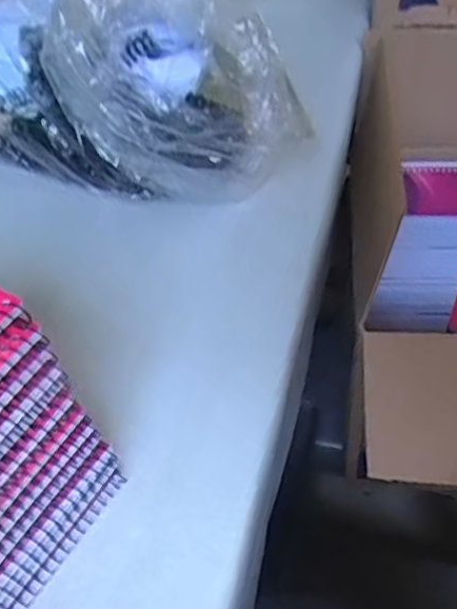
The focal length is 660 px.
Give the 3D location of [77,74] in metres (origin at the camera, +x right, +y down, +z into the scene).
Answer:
(-0.102, -0.155, 0.461)

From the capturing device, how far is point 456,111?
818 millimetres

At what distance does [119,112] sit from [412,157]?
402 mm

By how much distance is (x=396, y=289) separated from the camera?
80.2 centimetres

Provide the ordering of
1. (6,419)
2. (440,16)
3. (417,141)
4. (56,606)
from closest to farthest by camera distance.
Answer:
(6,419)
(56,606)
(440,16)
(417,141)

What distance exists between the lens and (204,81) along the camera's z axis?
0.53 meters

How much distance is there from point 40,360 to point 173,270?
0.779 ft

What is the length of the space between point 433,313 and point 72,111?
521 mm

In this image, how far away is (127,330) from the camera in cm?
50.2

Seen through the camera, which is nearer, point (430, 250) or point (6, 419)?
point (6, 419)

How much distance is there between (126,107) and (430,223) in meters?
0.38

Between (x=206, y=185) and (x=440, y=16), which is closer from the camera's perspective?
(x=206, y=185)

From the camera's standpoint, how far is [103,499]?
1.175ft

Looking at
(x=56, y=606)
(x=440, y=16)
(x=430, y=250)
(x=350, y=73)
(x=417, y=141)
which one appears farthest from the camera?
(x=417, y=141)

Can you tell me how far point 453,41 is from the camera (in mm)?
679

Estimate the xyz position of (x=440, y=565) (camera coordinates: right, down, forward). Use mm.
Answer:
(296, 363, 890)

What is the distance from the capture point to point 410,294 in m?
0.80

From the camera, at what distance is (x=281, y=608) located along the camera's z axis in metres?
0.49

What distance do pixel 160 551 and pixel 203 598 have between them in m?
0.04

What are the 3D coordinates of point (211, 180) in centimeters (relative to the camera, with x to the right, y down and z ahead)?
(-1.3, -9.2, 50.3)

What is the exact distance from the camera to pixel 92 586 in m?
0.33

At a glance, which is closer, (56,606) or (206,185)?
(56,606)

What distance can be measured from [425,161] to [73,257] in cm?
43.0
